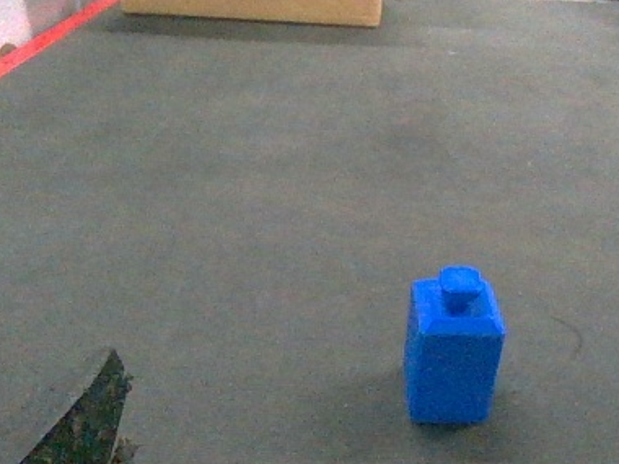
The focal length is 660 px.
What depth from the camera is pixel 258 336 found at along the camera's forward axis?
43.6cm

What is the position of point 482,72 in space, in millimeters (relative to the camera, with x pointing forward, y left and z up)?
(939, -251, 231)

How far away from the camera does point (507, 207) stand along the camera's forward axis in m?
0.591

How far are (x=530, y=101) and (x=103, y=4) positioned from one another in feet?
2.729

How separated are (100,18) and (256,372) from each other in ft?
3.090

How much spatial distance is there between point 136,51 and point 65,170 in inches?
15.81

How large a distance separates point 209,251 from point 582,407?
0.294 meters

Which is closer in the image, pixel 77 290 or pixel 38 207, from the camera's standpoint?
pixel 77 290

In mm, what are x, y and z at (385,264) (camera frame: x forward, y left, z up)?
(507, -59, -25)

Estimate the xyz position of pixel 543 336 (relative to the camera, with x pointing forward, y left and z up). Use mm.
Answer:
(433, -157, -70)

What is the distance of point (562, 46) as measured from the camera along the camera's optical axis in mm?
1075

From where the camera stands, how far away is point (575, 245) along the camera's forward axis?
1.751 feet

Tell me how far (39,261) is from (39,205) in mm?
94

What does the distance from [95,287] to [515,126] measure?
0.513 meters

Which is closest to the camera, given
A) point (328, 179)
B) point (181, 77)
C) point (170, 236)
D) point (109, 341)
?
point (109, 341)

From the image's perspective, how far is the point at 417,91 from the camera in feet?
2.827

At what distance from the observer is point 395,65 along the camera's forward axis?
95.2 centimetres

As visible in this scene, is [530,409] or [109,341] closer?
[530,409]

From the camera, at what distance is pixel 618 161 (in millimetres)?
685

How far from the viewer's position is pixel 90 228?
0.557 metres

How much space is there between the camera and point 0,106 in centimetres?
80.1

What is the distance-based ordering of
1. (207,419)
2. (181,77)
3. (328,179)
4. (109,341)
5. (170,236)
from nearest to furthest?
(207,419)
(109,341)
(170,236)
(328,179)
(181,77)
